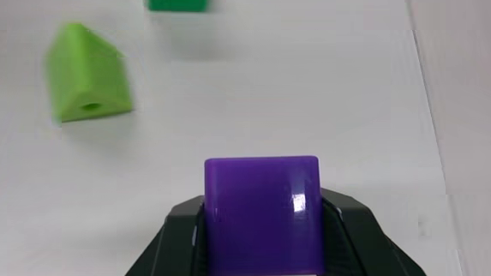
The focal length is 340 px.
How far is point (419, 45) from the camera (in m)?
0.21
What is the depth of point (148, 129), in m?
0.15
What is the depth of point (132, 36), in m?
0.16
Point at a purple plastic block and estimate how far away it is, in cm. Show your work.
Pixel: (263, 201)
Edges: (262, 158), (265, 275)
Apparent size = sqrt((265 - 262)^2 + (275 - 158)^2) = 117 px
True size: about 2.9 cm
Distance from the camera = focal length * true size / apparent size = 340 * 2.9 / 117 = 8.4 cm
